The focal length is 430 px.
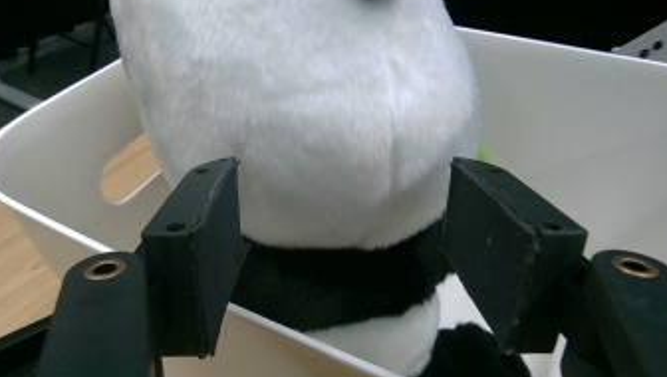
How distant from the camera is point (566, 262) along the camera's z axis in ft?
0.246

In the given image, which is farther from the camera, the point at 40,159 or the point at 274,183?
the point at 40,159

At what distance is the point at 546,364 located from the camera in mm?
238

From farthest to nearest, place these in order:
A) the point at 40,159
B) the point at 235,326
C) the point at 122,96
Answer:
the point at 122,96, the point at 40,159, the point at 235,326

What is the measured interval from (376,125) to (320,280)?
0.051 m

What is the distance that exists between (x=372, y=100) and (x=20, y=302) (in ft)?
0.889

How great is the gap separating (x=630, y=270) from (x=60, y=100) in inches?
7.33

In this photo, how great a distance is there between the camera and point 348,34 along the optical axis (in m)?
0.120

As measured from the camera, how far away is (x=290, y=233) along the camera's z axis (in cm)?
12.9

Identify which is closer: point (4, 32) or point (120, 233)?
point (120, 233)

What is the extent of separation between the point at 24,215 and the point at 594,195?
0.275m

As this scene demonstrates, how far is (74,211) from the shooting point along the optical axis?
0.580ft

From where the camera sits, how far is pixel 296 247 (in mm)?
133

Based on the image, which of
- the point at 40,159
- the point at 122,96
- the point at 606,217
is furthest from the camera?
the point at 606,217

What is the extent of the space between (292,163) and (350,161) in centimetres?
1.6

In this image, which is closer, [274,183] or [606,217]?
[274,183]

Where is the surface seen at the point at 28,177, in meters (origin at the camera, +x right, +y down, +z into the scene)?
(-0.112, -0.004, 0.153)

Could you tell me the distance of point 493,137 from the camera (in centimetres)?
26.9

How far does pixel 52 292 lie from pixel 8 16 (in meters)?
2.059

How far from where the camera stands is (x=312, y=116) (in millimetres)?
114

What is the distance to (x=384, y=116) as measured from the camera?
0.380 feet

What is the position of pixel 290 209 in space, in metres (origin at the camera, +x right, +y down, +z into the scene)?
(-0.012, 0.006, 0.124)

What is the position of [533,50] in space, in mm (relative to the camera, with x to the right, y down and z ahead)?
(106, -73, 235)
